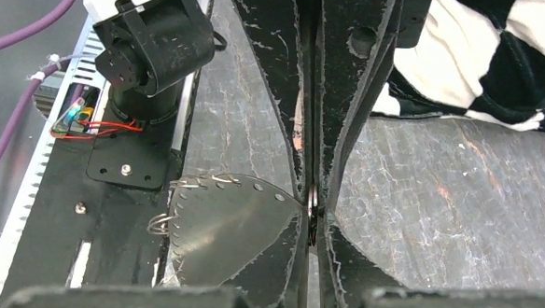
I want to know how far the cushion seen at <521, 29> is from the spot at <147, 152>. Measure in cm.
44.7 cm
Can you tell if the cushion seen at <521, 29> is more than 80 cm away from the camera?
no
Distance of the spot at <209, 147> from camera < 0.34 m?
no
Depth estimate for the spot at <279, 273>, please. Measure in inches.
3.3 in
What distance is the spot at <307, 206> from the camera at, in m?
0.146 m
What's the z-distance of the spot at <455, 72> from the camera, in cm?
51.0 cm
